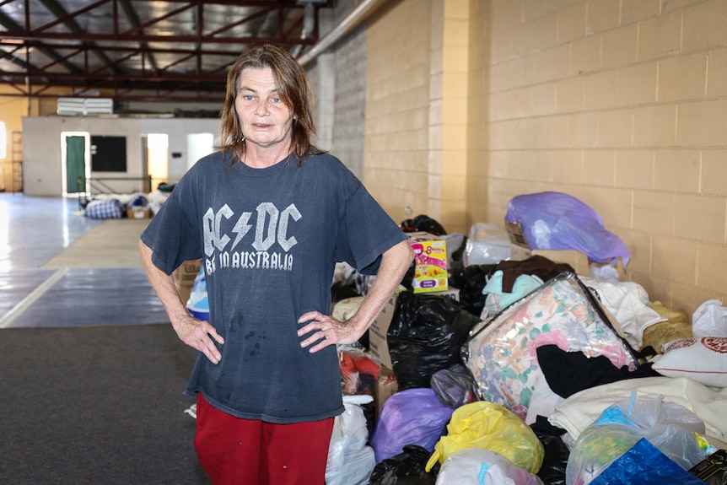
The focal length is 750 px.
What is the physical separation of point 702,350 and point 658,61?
5.67 ft

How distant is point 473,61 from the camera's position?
6453 millimetres

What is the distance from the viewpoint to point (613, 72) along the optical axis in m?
4.21

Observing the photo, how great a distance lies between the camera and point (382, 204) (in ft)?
30.5

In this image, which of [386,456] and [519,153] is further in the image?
[519,153]

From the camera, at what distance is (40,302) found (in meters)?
6.70

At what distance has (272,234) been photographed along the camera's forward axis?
5.65ft

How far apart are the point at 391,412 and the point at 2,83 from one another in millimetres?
23267

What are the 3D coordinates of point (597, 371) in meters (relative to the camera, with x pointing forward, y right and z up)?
(2.82, 0.88, -0.48)

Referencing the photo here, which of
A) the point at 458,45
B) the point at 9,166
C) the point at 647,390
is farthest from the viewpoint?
the point at 9,166

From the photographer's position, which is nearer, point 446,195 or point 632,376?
point 632,376

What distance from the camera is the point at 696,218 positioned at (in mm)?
3545

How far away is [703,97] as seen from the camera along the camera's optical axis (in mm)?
3447

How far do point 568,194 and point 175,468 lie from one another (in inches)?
104

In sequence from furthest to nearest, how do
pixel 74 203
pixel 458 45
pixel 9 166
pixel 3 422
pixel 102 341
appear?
pixel 9 166, pixel 74 203, pixel 458 45, pixel 102 341, pixel 3 422

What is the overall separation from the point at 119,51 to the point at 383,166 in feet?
41.6

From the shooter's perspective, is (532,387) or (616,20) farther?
(616,20)

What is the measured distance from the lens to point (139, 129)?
2228 cm

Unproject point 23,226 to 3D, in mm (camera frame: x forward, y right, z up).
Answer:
(13094, -5939, 280)

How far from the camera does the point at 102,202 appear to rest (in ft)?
49.6

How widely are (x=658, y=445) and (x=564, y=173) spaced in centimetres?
296

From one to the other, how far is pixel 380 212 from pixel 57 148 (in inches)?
912

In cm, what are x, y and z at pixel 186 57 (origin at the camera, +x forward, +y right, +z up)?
(1698, -400, 418)
